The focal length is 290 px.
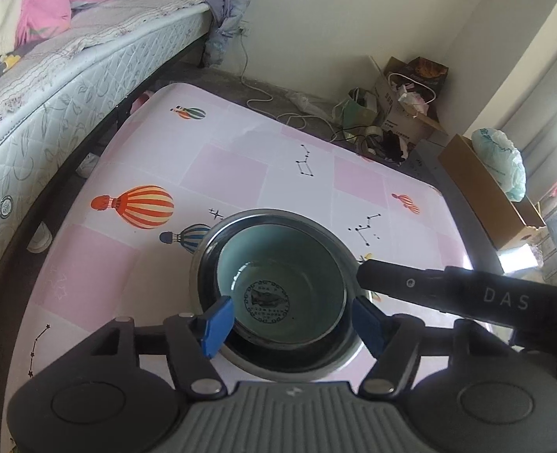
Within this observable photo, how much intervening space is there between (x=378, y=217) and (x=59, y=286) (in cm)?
42.8

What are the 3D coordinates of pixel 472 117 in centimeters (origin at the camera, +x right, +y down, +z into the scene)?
(91.9, -52.9, 109.3)

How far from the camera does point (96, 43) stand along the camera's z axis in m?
0.47

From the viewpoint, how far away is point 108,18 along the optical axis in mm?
569

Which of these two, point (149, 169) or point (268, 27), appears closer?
point (149, 169)

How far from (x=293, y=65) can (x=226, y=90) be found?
0.45 meters

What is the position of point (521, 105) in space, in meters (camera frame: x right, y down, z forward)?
(1.152, -0.595, 0.939)

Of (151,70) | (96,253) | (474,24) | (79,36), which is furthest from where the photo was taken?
(474,24)

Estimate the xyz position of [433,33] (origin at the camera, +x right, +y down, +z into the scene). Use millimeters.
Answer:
(898, -1160, 1267)

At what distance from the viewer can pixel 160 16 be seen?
0.70 m

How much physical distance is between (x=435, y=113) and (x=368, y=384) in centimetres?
166.5

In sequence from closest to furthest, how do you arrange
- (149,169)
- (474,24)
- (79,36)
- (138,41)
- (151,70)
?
(149,169) < (79,36) < (138,41) < (151,70) < (474,24)

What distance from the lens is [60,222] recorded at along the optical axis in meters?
0.72

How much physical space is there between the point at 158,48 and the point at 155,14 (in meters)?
0.16

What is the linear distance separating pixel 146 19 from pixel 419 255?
3.032ft

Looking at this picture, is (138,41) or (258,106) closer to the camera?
(138,41)

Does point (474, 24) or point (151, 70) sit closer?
point (151, 70)

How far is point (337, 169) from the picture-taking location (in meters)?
0.47

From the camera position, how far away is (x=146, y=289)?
0.25 metres

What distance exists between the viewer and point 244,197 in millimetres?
365

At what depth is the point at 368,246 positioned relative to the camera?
384 mm

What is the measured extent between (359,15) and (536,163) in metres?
1.22

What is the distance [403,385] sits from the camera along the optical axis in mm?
59
